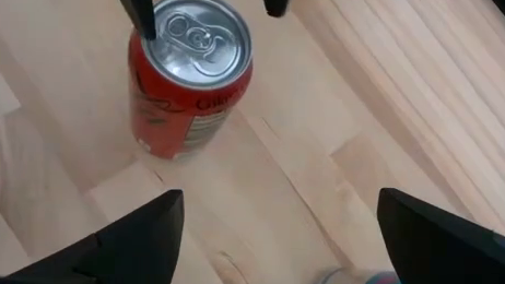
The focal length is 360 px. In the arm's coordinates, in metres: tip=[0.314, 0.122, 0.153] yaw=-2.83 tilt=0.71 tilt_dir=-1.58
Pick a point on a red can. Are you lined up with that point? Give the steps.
Red can: at (187, 72)
Spot straight below the gripper: (204, 231)
Offset right in the image ≈ -0.029 m
Offset up in the image ≈ 0.064 m
Image right, in the arm's axes = (cos(yaw), sin(yaw)) = (cos(-2.83), sin(-2.83)) = (-0.952, -0.307)
Image up, in the arm's axes = (-sin(yaw), cos(yaw)) = (0.307, -0.952)
Move = offset right * image right + offset up * image up = -0.029 * (-0.952, -0.307) + 0.064 * (0.307, -0.952) = (0.047, -0.052) m
New position = tip + move = (0.314, 0.122) + (0.047, -0.052) = (0.361, 0.070) m
Length of the move = sqrt(0.047^2 + (-0.052)^2) = 0.070 m
Lined up (within 0.02 m)? 0.070 >= 0.02, so no
